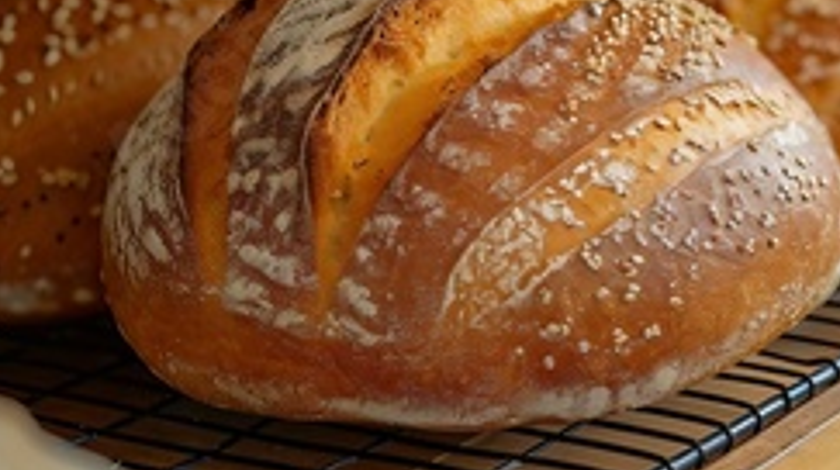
Q1. From where this photo was taken, how far away is the crusty bread roll at (464,195)?
1. 31.1 inches
2. 46.0 inches
A1. 1.

Q2. Quick one: depth of the spot at pixel (741,212)?
1. 8.8 inches
2. 16.8 inches
3. 32.2 inches
4. 4.6 inches
A2. 3.

Q3. What distance separates the spot at pixel (70,98) from the camera?
1. 50.0 inches
2. 33.4 inches
A3. 2.

Q4. How far does the camera sit from the spot at pixel (205,91)?
1. 75.6 inches
2. 49.2 inches
3. 20.8 inches
4. 32.0 inches
A4. 4.

Q5. I'd like to know the distance between the crusty bread roll at (464,195) and the spot at pixel (70,98).
1. 5.4 inches
2. 10.5 inches
A5. 1.

Q6. What's the range from the camera to the spot at pixel (36,288)?
1. 33.4 inches
2. 16.7 inches
A6. 1.

Q7. From the spot at pixel (205,91), how far is the spot at pixel (36,288)?
1. 1.7 inches
2. 3.5 inches
3. 7.0 inches
A7. 2.

